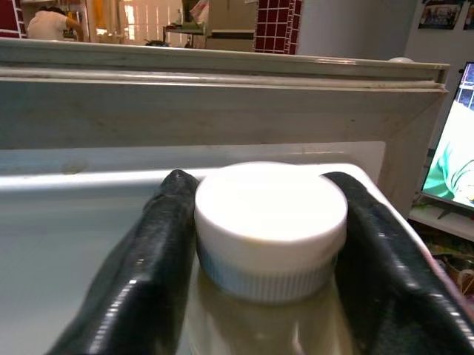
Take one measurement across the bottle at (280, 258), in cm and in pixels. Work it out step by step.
Actual span ≈ 3.2 cm
Opposite edges: (199, 258), (335, 258)
Apparent span = 335 - 199 = 136 px
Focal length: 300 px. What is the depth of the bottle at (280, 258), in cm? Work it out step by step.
Distance = focal length × actual span / apparent span = 300 × 3.2 / 136 = 7.1 cm
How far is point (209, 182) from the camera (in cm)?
8.3
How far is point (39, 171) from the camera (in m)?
0.117
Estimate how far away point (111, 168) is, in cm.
12.4
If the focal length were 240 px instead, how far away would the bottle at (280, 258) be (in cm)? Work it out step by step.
Distance = focal length × actual span / apparent span = 240 × 3.2 / 136 = 5.6 cm
